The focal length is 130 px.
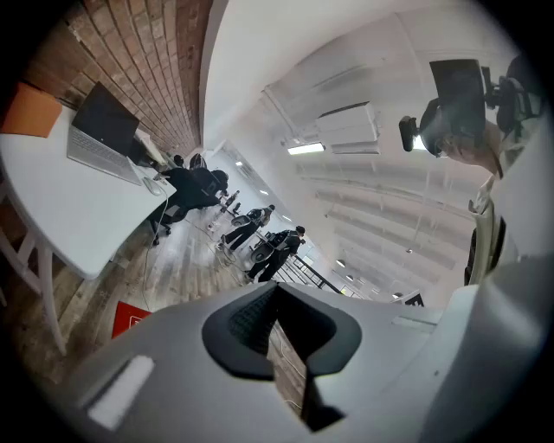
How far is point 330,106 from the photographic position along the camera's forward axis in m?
1.78

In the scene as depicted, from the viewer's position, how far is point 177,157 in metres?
1.54

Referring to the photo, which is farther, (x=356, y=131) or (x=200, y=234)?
(x=200, y=234)

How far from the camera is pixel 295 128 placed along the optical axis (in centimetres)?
253.9

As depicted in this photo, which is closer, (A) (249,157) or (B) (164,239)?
(B) (164,239)

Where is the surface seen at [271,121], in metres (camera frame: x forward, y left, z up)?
(3.052, 0.134, 2.668)

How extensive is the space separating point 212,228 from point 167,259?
1.99 metres

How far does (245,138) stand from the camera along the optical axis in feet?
11.05

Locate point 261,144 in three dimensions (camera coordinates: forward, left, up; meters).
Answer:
(3.573, 0.433, 2.268)

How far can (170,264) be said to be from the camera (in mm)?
1114

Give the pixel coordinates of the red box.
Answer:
[130, 319]

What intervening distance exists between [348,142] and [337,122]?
378 mm

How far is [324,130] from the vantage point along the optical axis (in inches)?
76.79

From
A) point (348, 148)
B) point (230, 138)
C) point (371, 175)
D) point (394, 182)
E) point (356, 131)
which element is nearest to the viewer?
point (356, 131)

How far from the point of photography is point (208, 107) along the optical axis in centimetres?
109.9

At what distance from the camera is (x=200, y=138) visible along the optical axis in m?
2.40

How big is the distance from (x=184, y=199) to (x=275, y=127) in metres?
3.18

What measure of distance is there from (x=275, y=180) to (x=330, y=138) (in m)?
2.45
